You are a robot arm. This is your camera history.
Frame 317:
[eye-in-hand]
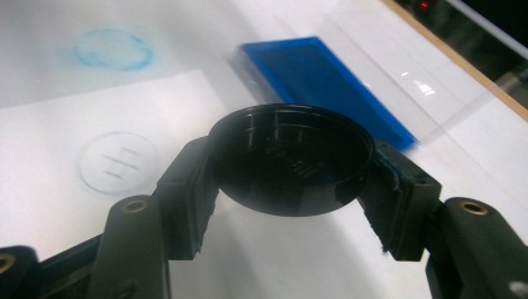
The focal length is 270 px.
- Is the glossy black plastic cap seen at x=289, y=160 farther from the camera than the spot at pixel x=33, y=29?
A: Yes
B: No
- B
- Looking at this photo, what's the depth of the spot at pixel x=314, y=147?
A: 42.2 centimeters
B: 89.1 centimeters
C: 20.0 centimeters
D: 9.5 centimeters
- D
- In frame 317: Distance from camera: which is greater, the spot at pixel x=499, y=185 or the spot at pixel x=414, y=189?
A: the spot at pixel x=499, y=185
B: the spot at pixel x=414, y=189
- A
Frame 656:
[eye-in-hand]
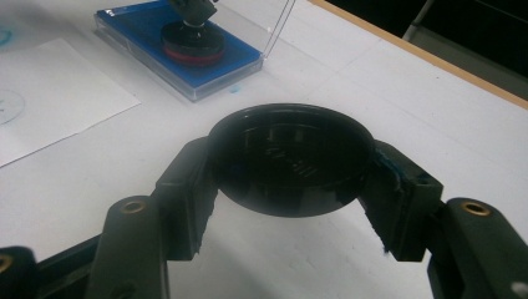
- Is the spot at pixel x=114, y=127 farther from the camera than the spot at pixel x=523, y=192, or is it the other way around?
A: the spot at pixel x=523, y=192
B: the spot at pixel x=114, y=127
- A
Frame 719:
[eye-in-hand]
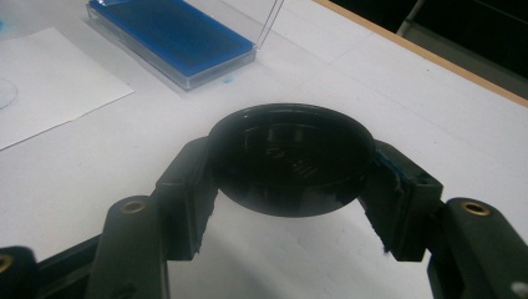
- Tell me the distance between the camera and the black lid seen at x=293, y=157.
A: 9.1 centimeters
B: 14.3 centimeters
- A
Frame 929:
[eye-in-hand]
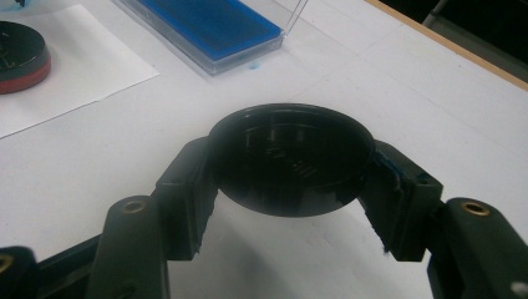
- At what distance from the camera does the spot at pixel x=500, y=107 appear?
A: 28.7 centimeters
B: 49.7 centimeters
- A
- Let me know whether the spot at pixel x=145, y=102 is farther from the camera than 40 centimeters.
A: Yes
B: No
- B
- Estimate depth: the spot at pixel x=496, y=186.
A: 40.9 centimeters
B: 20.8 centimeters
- B
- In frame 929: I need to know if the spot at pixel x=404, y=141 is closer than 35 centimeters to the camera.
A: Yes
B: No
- A
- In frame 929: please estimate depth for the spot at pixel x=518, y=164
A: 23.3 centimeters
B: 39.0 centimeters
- A
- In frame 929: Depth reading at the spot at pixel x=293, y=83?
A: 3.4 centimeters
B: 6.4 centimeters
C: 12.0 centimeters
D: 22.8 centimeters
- D
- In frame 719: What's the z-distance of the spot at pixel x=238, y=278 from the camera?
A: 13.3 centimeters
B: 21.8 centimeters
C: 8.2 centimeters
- A
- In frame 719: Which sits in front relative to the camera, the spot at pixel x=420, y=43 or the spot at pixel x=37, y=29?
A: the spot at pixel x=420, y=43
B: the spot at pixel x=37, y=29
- B
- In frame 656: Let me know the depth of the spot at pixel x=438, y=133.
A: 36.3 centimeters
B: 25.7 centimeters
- B
